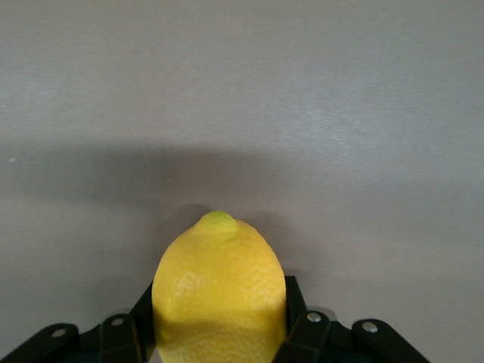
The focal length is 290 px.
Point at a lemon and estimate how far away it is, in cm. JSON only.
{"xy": [219, 290], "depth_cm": 11.8}
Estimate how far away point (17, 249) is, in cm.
16.4
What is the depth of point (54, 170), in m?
0.159
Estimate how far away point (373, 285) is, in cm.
16.6
